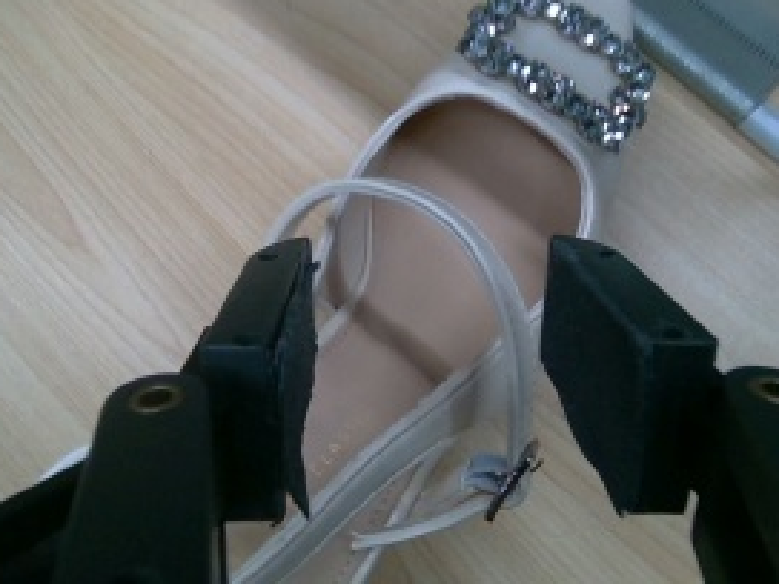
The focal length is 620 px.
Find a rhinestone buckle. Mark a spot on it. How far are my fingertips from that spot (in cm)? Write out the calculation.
Where the fingertips would meet: at (428, 288), depth ≈ 11.2 cm
Rhinestone buckle: at (605, 121), depth ≈ 17.6 cm
Forward = object depth - fingertip depth = 17.6 - 11.2 = 6.4 cm
Right of the fingertips ≈ 5.5 cm
Down from the fingertips ≈ -4.2 cm
Distance = √(forward² + right² + down²) = √(6.4² + 5.5² + (-4.2)²) = 9.4 cm
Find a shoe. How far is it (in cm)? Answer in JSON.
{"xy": [485, 170], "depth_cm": 18.8}
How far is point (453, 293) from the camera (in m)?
0.191
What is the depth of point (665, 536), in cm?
19.0
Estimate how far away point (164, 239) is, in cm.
21.1
